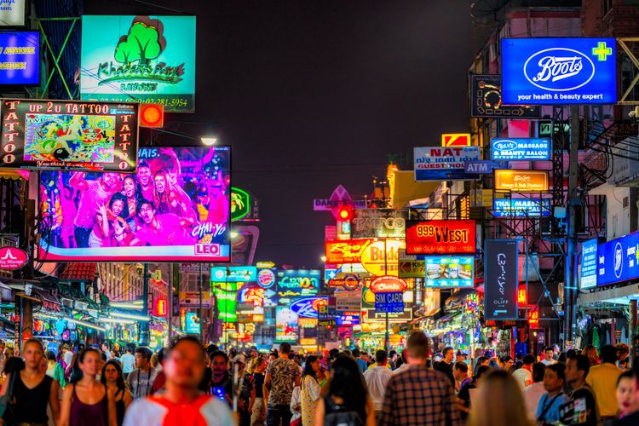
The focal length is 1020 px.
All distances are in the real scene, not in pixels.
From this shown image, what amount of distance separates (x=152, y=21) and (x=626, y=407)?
1115 inches

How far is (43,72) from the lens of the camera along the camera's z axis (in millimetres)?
37875

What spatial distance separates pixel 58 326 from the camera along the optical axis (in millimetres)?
38062

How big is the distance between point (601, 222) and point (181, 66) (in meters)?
20.1

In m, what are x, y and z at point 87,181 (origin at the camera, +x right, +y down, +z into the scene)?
(-6.94, -0.95, 30.39)

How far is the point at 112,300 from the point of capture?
60.3 m

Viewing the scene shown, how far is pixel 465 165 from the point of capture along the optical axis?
4269cm

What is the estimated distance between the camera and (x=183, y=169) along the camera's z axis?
30312mm

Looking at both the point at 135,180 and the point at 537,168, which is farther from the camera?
the point at 537,168

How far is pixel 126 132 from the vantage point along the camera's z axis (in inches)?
1024

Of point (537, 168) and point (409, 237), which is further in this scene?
point (537, 168)

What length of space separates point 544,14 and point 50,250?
103 feet

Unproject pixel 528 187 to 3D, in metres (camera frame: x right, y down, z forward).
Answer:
(8.88, -1.07, 43.19)

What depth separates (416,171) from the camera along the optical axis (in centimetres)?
4525

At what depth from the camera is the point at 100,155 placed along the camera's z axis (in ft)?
84.7

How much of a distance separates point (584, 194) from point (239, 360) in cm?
1952

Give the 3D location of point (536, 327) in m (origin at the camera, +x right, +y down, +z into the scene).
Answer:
(8.62, 4.56, 40.44)

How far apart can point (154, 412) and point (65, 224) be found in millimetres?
24819

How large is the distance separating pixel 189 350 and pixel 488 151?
52.4 metres

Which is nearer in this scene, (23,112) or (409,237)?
(23,112)

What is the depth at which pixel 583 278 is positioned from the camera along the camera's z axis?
108ft

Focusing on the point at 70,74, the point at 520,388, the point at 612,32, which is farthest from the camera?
the point at 70,74

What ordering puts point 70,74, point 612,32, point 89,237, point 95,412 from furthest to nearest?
point 70,74 > point 612,32 > point 89,237 > point 95,412
